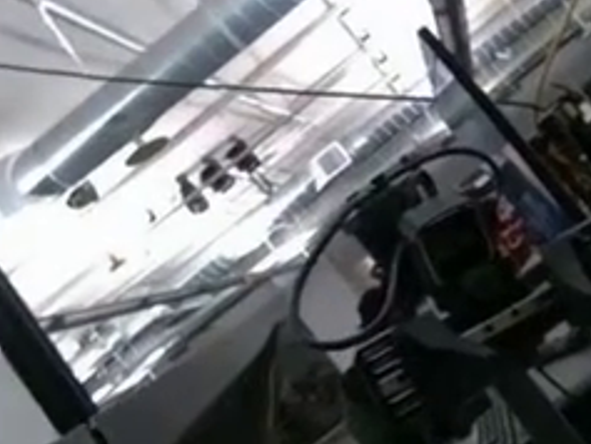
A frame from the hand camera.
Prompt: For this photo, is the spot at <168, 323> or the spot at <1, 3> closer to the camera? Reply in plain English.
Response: Going with the spot at <1, 3>.

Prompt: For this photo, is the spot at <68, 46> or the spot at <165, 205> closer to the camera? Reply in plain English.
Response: Going with the spot at <68, 46>.

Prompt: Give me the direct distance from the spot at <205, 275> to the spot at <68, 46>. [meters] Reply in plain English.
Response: Somewhere around 1.93 m.

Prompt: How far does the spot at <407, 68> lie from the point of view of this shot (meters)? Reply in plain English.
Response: I'd say 5.36 m.

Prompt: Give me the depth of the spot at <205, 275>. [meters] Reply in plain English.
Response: Estimated at 5.37 m.

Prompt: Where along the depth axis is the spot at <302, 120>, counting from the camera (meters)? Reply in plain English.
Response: It's roughly 5.38 m from the lens.

